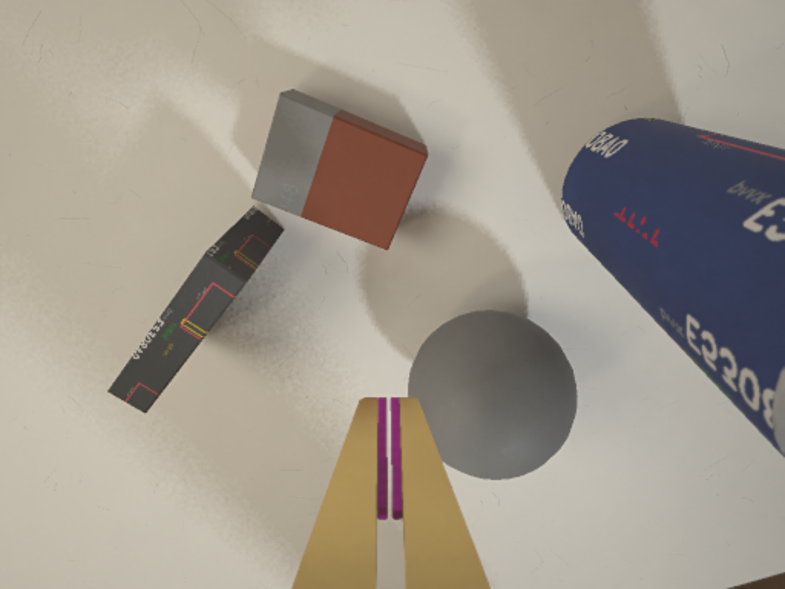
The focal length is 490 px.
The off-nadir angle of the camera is 26°.
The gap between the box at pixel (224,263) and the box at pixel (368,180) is 11 millimetres.
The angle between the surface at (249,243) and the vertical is 0°.
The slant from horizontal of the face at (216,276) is 0°.
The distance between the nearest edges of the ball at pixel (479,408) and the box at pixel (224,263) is 70 millimetres.
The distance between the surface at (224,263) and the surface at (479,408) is 97 millimetres.
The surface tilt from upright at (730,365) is 0°.
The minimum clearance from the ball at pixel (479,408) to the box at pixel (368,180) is 37 millimetres.
